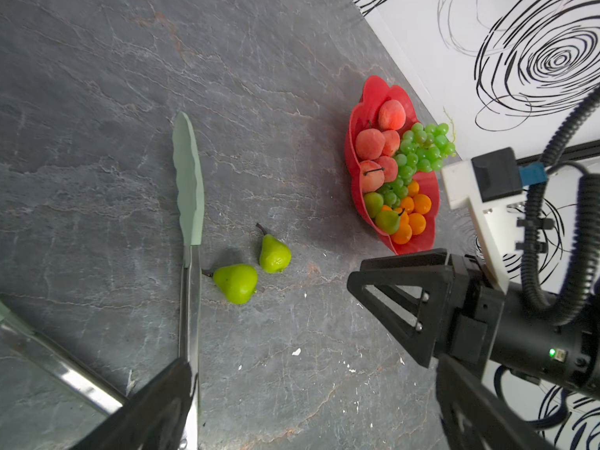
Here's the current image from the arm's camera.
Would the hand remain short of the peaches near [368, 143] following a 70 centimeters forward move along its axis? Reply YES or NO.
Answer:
NO
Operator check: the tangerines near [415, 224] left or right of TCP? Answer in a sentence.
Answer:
In this image, the tangerines near [415, 224] sits on the gripper's right.
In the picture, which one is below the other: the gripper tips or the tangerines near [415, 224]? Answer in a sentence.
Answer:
In the picture, the gripper tips are below the tangerines near [415, 224].
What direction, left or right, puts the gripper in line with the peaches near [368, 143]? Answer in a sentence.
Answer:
Horizontally, the peaches near [368, 143] is offset from the gripper to the right.
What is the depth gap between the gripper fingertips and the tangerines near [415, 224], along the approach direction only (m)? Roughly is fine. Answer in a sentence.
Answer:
The approach depth from the fingertips to the tangerines near [415, 224] is about 0.30 meters.
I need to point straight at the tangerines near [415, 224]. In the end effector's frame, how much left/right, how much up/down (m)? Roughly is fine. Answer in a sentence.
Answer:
The sideways and vertical offset from the gripper's axis to the tangerines near [415, 224] is 0.16 meters right and 0.11 meters down.
